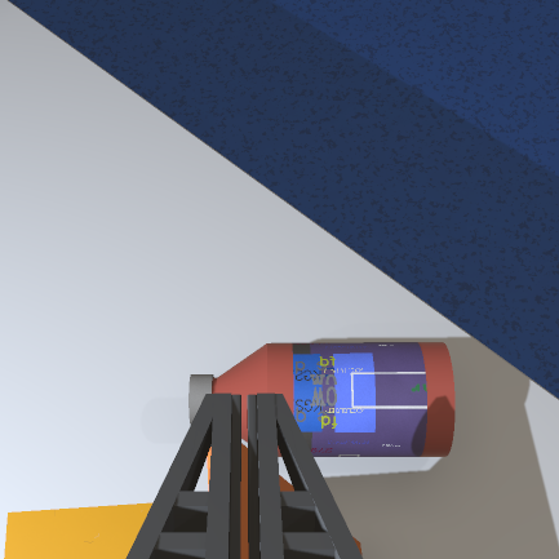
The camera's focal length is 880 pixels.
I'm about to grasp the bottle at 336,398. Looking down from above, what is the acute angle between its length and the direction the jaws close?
~1 degree

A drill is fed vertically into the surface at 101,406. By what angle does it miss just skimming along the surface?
~90 degrees

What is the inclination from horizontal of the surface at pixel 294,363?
~13 degrees

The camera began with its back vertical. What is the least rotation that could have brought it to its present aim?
~57 degrees

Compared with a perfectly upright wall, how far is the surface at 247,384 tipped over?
~55 degrees

